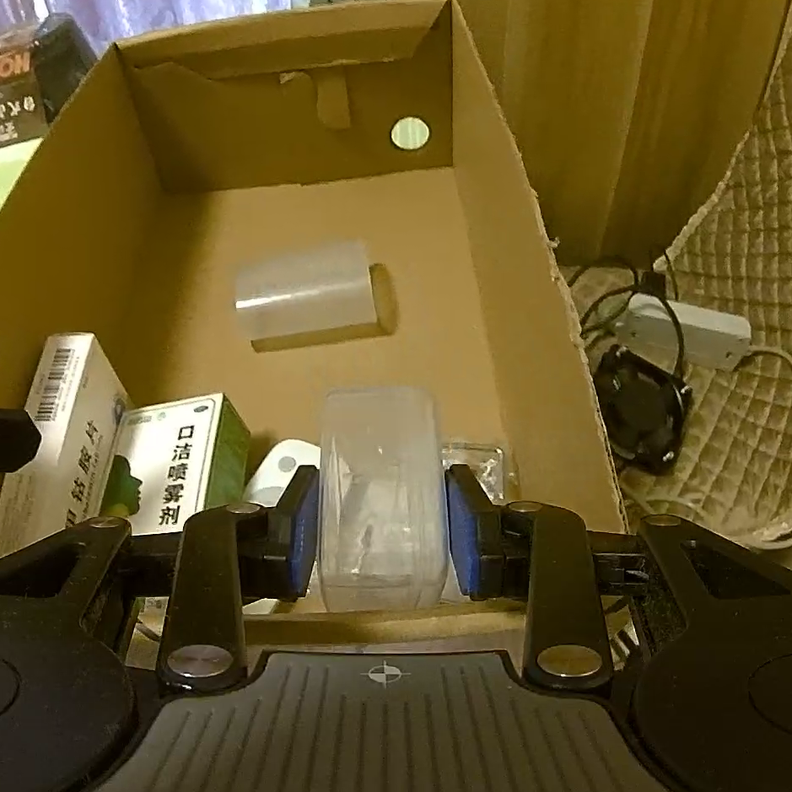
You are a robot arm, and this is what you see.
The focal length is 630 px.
In the robot's view, is the frosted plastic cup narrower than 9 cm? Answer: yes
Toward which side of the frame must the barcode be moved to get to the frosted plastic cup? Say left or right. Answer: right
If the robot picked up the cardboard box at pixel (546, 285) and set it down at the frosted plastic cup, would the object move farther from the camera or closer to the camera? Answer: farther
